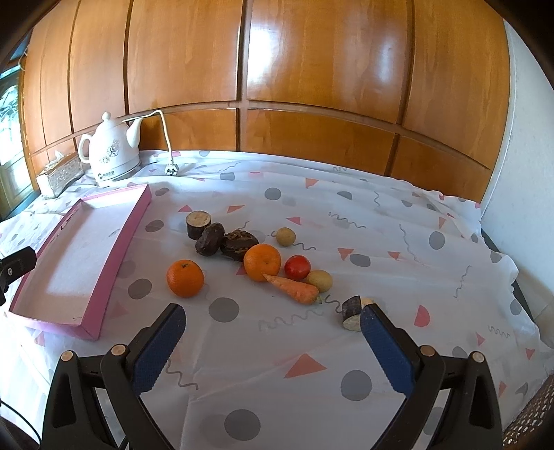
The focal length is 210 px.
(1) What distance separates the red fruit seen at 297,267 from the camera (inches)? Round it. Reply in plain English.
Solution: In camera coordinates, the red fruit seen at 297,267 has a depth of 9 in.
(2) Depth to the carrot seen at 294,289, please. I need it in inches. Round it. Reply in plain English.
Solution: The carrot seen at 294,289 lies at roughly 8 in from the camera.
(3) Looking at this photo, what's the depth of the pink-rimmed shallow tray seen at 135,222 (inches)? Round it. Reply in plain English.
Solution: The pink-rimmed shallow tray seen at 135,222 has a depth from the camera of 11 in.
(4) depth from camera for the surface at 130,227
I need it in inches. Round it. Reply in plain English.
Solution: The surface at 130,227 lies at roughly 10 in from the camera.
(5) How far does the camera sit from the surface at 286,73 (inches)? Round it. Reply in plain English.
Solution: The surface at 286,73 sits 14 in from the camera.
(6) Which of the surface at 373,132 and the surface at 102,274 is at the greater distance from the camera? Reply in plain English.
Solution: Comparing how far the surface at 373,132 and the surface at 102,274 are from the camera, the farther is the surface at 373,132.
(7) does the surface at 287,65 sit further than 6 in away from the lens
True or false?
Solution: True.
